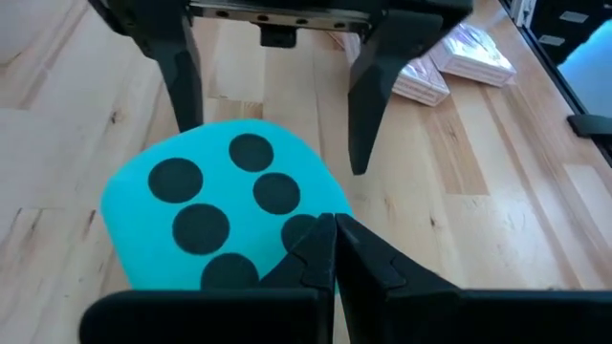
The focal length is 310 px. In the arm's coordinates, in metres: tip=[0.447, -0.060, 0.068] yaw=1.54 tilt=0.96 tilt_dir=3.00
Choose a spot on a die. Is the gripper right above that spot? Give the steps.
Die: pixel (217, 199)
Going straight down, the gripper lands at: (304, 289)
Gap right in the image ≈ -0.042 m
Gap up in the image ≈ 0.007 m
Image right, in the arm's axes = (cos(yaw), sin(yaw)) = (cos(1.54), sin(1.54)) = (0.031, 1.000)
Image up, in the arm's axes = (-sin(yaw), cos(yaw)) = (-1.000, 0.031)
Move = gap right × image right + gap up × image up = -0.042 × (0.031, 1.000) + 0.007 × (-1.000, 0.031) = (-0.008, -0.042) m
Goal = tip + move = (0.447, -0.060) + (-0.008, -0.042) = (0.439, -0.102) m
Distance to move = √((-0.008)² + (-0.042)²) = 0.043 m
Lined up (within 0.02 m)? 0.043 ≥ 0.02, so no
